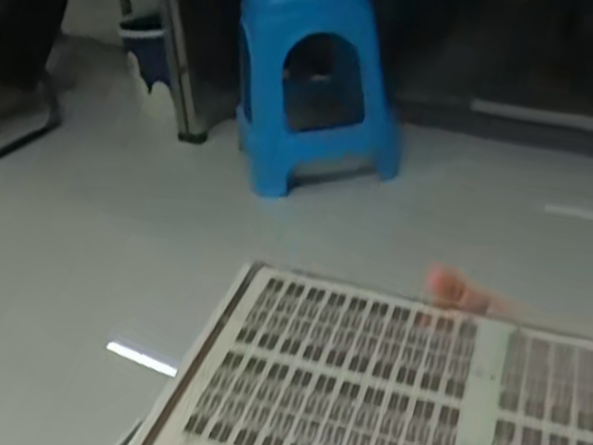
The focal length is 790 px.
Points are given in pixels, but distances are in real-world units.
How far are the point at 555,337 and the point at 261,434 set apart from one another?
16.0 centimetres

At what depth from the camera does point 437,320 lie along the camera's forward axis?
40.5 cm

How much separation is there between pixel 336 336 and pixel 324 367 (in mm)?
20

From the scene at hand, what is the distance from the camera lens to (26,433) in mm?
2135

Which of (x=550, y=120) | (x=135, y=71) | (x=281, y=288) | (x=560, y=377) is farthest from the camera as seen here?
(x=135, y=71)

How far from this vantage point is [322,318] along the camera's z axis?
401 millimetres

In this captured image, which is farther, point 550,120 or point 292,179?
point 550,120

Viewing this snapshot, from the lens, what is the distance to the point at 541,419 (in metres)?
0.353

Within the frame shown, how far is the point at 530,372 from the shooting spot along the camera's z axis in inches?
14.76

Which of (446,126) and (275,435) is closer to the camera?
(275,435)

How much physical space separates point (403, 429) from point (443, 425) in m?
0.018

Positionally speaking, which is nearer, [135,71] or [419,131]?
[419,131]

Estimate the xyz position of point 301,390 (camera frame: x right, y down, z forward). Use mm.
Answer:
(2, 77, 363)

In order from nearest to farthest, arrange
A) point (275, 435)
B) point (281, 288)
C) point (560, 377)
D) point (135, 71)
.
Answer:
point (275, 435), point (560, 377), point (281, 288), point (135, 71)

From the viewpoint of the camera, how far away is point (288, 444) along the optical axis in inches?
13.27

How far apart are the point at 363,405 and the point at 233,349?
0.234 feet

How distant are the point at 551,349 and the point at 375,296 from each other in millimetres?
91

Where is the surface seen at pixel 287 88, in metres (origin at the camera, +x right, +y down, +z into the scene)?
(-0.023, -0.354, 2.086)

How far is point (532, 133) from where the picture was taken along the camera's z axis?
6.933 ft

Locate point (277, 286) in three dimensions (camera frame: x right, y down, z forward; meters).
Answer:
(-0.010, 0.035, 0.425)

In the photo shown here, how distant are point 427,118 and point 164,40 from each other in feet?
2.250

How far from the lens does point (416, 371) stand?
37.2cm

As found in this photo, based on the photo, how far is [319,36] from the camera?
1817 millimetres
